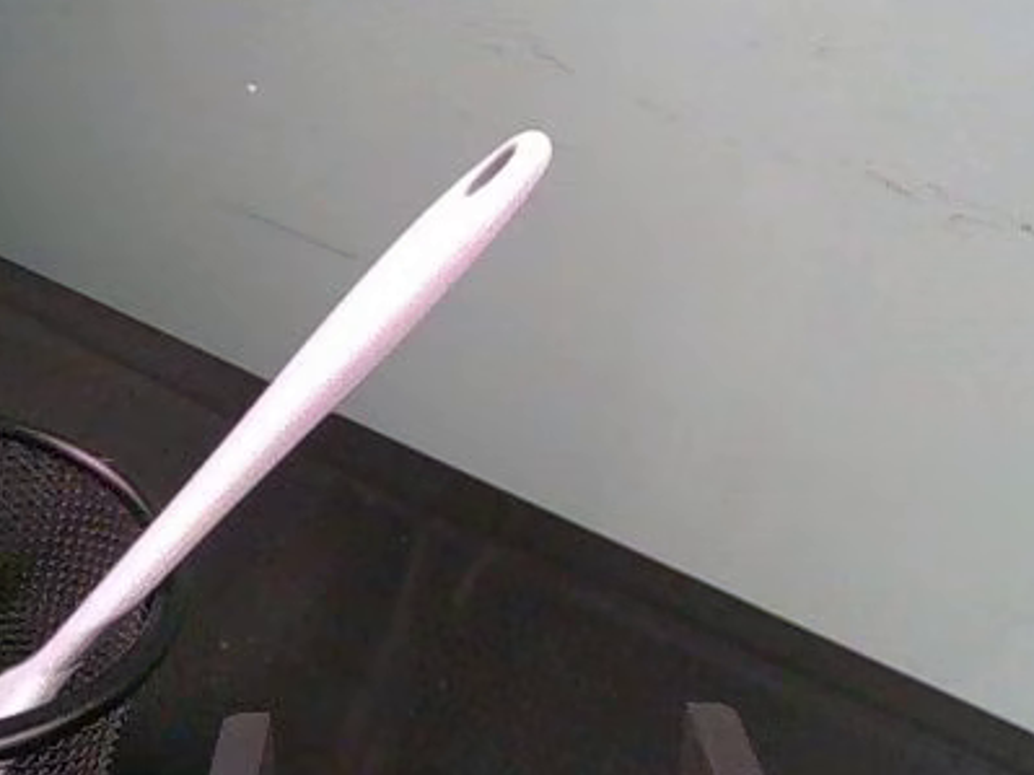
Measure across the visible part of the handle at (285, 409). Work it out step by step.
True size ~ 12.1 cm
Opposite edges: (46, 666), (542, 136)
Apparent size = sqrt((542 - 46)**2 + (666 - 136)**2) = 726 px
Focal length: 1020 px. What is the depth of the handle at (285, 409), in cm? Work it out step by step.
Distance from the camera = focal length * true size / apparent size = 1020 * 12.1 / 726 = 17.0 cm
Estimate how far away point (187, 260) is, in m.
0.804
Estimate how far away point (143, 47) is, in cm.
75.1
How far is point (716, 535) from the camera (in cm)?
75.5
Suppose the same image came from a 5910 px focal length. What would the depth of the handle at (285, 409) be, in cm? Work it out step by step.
Distance from the camera = focal length * true size / apparent size = 5910 * 12.1 / 726 = 98.5 cm
